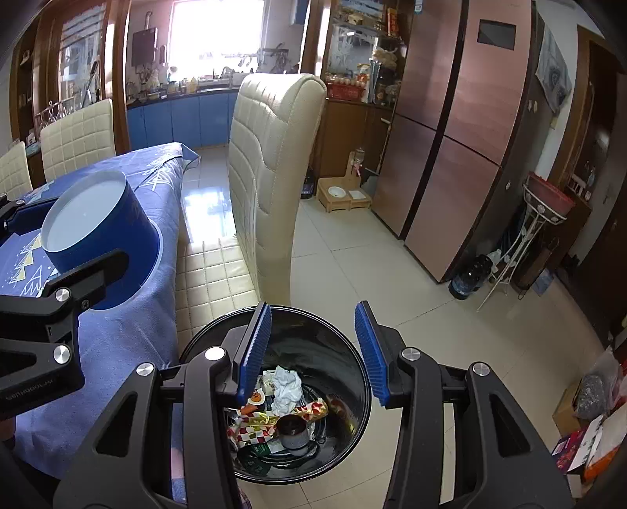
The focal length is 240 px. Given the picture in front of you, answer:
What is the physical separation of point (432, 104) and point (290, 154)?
1267mm

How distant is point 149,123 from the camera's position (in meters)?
2.227

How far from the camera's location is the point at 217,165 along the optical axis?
93.15 inches

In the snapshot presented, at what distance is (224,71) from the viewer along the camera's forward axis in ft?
8.185

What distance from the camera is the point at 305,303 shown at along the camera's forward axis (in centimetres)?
115.2

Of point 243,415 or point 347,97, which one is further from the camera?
point 347,97

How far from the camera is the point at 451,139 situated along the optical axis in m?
1.018

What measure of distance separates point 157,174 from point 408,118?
1.415 m

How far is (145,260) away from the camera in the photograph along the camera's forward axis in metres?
0.120

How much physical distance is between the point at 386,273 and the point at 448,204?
1.770 feet

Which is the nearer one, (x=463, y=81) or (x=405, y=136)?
(x=463, y=81)

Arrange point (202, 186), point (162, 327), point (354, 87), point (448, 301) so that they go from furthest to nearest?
point (202, 186)
point (354, 87)
point (448, 301)
point (162, 327)

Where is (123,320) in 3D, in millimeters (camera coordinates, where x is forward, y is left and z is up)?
(181, 190, -69)

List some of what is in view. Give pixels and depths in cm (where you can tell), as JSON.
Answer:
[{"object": "brown bottle", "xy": [292, 430]}, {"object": "black bin", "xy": [274, 392], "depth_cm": 38.6}]

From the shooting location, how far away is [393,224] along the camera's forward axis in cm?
164.1

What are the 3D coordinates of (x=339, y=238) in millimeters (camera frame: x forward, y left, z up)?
(1577, -179, 88)

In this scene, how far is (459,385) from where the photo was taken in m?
0.061

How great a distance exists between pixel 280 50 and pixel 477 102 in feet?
10.125
